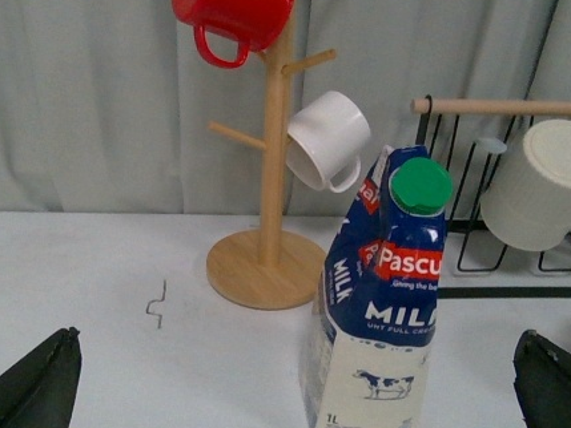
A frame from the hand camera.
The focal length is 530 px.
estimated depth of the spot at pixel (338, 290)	33.6 cm.
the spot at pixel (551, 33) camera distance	54.2 cm.
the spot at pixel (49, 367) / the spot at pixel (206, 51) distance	33.4 cm.
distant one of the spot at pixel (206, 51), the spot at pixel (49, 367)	The spot at pixel (206, 51).
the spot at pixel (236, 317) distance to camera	48.8 cm.
